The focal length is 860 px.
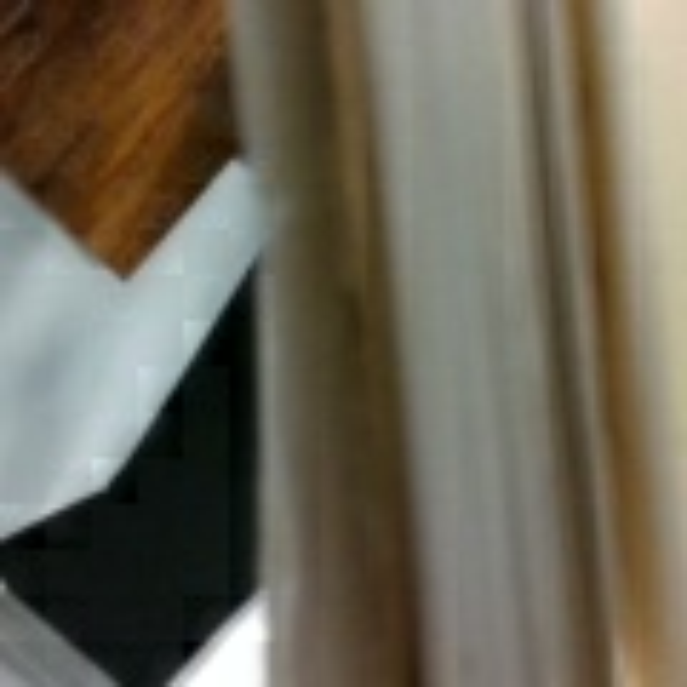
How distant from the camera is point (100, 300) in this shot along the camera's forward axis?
39.1cm

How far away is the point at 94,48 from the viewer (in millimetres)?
249

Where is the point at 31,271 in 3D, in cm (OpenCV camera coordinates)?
(-12.9, -3.8, 33.2)

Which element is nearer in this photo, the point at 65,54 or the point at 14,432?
the point at 65,54

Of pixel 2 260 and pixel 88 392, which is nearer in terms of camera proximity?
pixel 2 260

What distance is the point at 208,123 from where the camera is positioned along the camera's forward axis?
1.075ft

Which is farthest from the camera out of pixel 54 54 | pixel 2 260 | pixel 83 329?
pixel 83 329

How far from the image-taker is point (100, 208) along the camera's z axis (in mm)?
305

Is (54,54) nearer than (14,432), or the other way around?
(54,54)

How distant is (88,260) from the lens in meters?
0.36

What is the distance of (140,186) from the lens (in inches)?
12.45

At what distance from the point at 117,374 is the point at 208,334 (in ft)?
0.31

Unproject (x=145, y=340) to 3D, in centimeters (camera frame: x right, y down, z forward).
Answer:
(-11.9, -1.6, 46.0)

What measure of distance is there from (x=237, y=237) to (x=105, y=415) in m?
0.12

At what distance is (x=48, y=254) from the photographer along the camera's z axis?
336 mm

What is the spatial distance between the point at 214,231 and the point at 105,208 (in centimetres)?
14.4

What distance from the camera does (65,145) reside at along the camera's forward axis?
26.7cm

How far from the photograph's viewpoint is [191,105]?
311 mm

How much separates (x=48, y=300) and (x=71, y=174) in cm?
9.1

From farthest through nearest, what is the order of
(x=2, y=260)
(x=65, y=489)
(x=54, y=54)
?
(x=65, y=489), (x=2, y=260), (x=54, y=54)

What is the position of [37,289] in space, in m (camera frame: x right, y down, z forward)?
(-0.131, -0.032, 0.342)

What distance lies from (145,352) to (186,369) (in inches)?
2.97

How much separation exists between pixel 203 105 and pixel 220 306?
0.709ft
